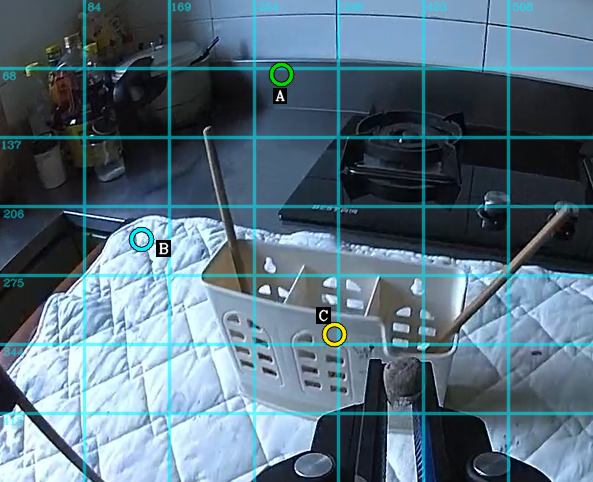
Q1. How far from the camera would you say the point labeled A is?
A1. Approximately 42.1 inches.

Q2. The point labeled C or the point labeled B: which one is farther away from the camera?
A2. The point labeled B.

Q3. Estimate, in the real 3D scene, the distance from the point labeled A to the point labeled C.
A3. Approximately 34.6 inches.

